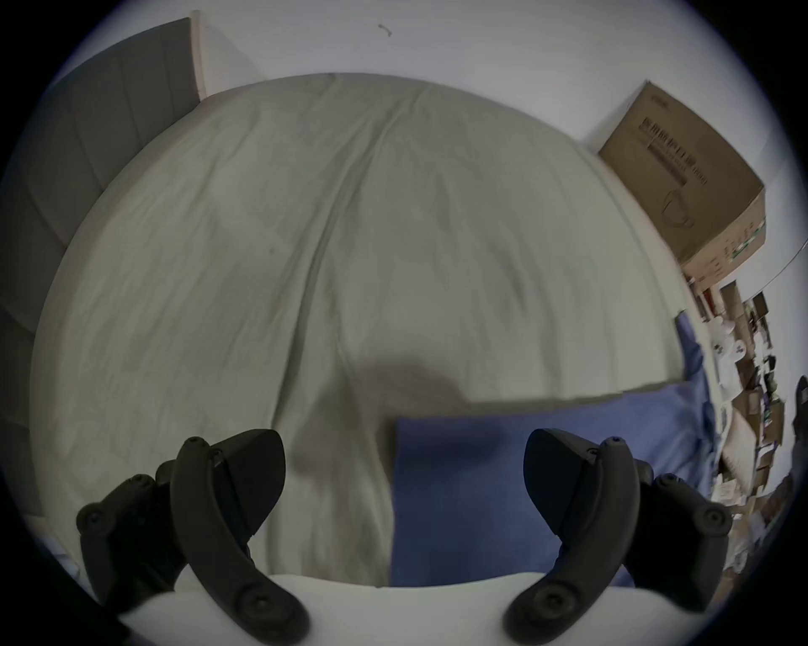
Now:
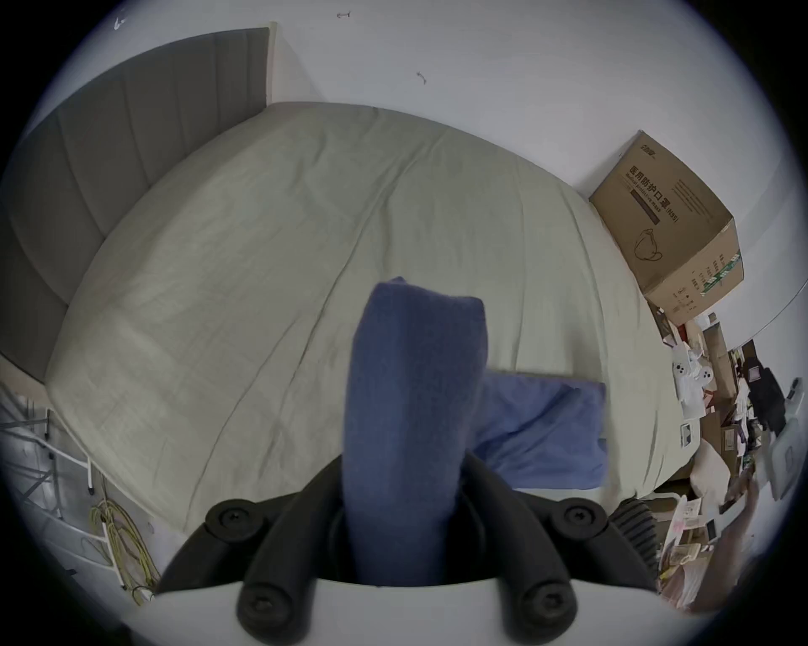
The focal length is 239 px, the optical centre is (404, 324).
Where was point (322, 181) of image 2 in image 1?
[242, 180]
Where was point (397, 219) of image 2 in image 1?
[387, 225]
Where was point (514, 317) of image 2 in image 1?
[607, 386]
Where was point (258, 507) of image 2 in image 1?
on the gripper
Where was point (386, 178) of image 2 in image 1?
[354, 149]
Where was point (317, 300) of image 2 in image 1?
hidden
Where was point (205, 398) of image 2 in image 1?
out of view
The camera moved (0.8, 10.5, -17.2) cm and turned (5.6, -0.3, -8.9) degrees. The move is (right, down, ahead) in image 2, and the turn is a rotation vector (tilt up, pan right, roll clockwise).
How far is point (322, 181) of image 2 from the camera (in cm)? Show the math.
Same point in image 1: (242, 180)
Lens distortion: too large to triangulate
Depth by eye: about 36.2 cm
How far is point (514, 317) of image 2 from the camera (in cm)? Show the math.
Same point in image 1: (607, 386)
Lens distortion: too large to triangulate
Depth by eye: about 31.9 cm
